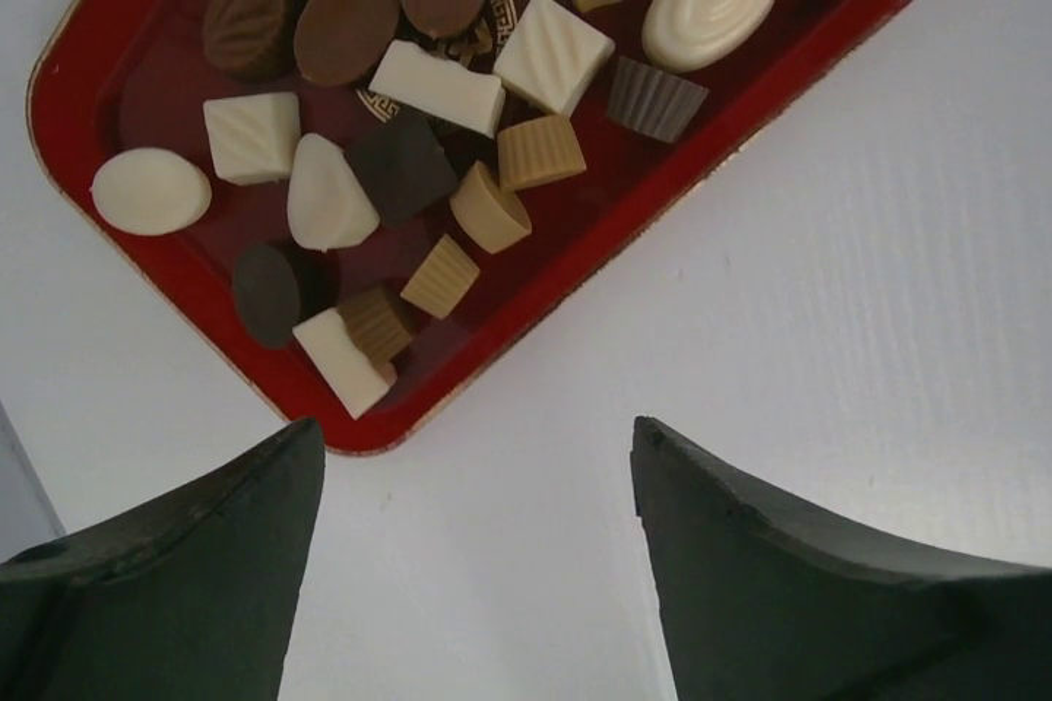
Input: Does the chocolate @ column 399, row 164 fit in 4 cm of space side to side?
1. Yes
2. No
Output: 1.
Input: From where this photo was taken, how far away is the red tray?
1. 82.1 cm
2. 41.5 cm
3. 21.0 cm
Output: 3.
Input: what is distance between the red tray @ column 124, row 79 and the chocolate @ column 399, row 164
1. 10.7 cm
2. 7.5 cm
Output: 1.
